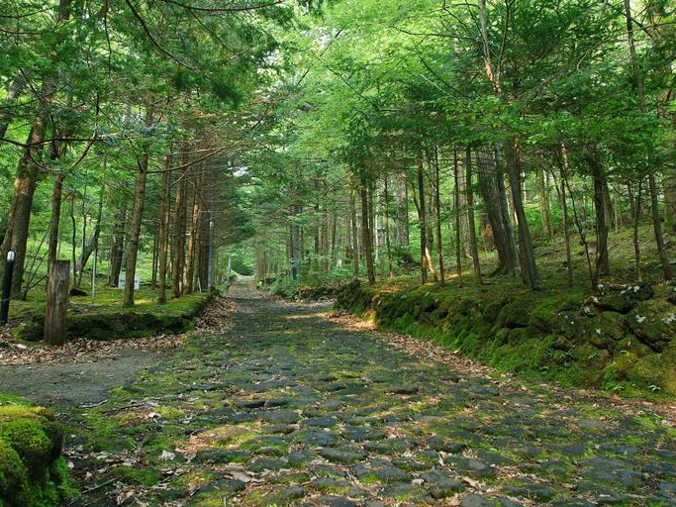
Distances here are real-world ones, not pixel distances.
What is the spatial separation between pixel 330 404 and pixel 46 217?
17122mm

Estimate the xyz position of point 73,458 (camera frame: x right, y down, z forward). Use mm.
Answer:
(-1949, 1515, 3334)

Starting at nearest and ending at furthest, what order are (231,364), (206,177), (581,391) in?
(581,391) → (231,364) → (206,177)

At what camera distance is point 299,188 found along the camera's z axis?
22.0m

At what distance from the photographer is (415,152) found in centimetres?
1162

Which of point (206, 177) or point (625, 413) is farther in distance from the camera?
point (206, 177)

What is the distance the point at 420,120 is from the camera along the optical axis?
33.2 ft

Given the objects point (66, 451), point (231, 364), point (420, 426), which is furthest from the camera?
point (231, 364)

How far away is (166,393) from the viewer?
219 inches

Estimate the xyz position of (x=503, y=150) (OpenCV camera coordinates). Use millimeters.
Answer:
(3631, -2272, 9775)

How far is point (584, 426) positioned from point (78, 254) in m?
39.4

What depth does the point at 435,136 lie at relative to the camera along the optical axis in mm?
10443

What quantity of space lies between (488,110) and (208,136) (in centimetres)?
967

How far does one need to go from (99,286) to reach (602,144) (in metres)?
23.2

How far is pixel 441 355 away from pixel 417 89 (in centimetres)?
567

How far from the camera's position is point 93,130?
589 centimetres

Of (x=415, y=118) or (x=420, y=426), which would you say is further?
(x=415, y=118)

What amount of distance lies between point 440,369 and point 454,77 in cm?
644

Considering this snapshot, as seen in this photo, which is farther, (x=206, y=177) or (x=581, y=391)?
(x=206, y=177)

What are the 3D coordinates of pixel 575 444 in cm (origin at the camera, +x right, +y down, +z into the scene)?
(207, 166, 387)

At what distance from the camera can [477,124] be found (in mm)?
6953

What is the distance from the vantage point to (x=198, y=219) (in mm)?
19842

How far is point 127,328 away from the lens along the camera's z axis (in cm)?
1026
